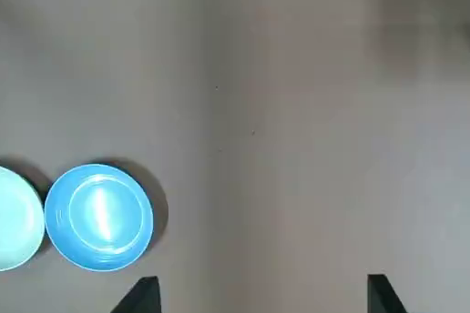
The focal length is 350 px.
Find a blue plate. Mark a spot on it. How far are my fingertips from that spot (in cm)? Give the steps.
Where the fingertips would meet: at (266, 277), depth ~ 15.6 cm
Blue plate: at (97, 210), depth ~ 64.7 cm
Forward = object depth - fingertip depth = 64.7 - 15.6 = 49.1 cm
Right of the fingertips ~ -33.9 cm
Down from the fingertips ~ 5.1 cm
Straight-line distance = sqrt(forward**2 + right**2 + down**2) = sqrt(49.1**2 + (-33.9)**2 + 5.1**2) = 59.9 cm
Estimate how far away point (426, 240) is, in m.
0.64
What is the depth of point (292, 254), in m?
0.65
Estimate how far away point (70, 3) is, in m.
0.60
